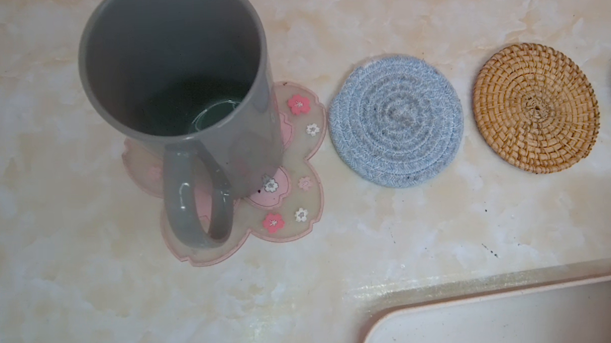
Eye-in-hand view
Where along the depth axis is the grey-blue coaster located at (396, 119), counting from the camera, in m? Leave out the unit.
0.271

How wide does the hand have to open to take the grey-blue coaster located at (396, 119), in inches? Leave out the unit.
4.1

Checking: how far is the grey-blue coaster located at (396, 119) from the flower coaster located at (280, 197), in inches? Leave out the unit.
4.3

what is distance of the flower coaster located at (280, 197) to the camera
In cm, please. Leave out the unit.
25.7

